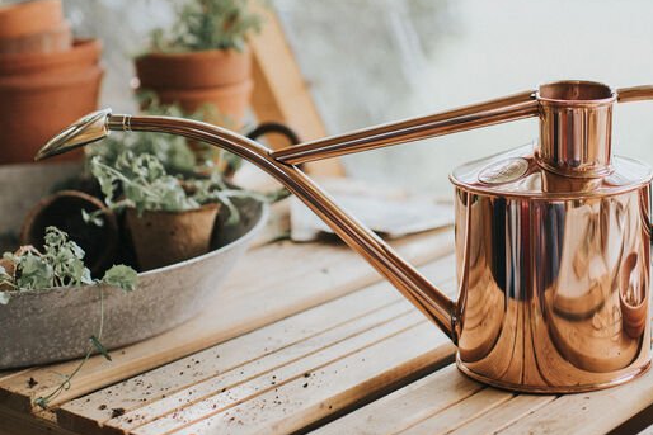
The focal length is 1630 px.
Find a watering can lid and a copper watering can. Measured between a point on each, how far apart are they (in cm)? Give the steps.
Watering can lid: at (543, 181), depth ≈ 89.9 cm
Copper watering can: at (511, 228), depth ≈ 89.7 cm
Difference across the image ≈ 3.1 cm
Depth difference = 89.9 - 89.7 = 0.2 cm
Total distance = √(difference across the image² + depth difference²) = √(3.1² + 0.2²) = 3.1 cm
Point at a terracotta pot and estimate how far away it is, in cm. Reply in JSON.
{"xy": [201, 81], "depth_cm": 139.5}
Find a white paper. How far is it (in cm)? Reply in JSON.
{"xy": [374, 212], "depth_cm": 131.5}
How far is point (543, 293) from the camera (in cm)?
89.9
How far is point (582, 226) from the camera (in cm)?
89.2
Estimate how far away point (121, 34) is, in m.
1.700
